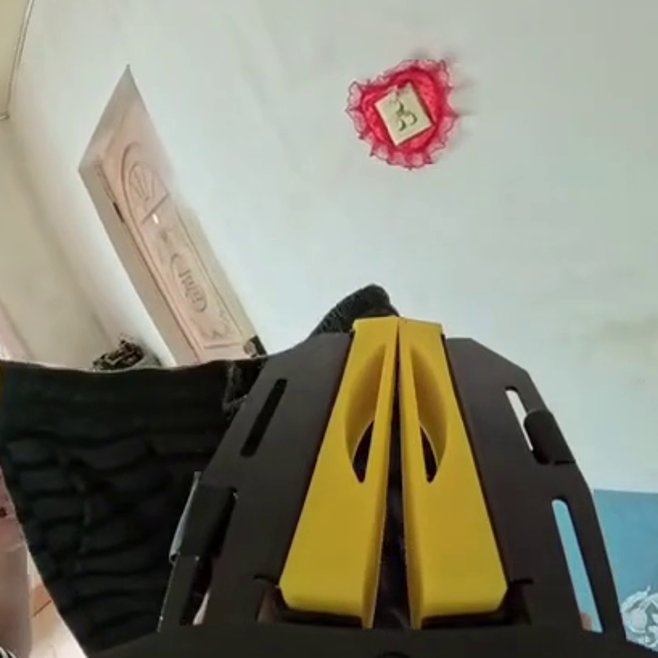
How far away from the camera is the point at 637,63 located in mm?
630

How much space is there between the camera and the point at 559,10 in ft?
2.22

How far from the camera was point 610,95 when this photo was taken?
700 millimetres

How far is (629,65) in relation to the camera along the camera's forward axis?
642 millimetres

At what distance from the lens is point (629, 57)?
0.64m

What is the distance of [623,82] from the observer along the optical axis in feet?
2.19

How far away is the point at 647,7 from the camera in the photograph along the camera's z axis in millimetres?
560
